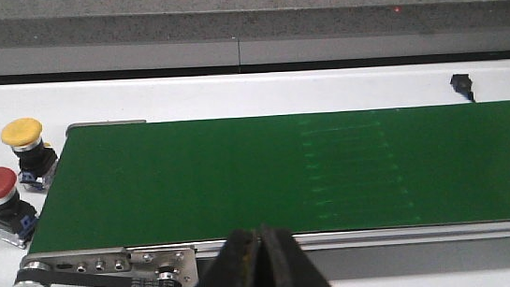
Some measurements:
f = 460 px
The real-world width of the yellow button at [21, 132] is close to 36 mm.
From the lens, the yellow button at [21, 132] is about 451 mm away.
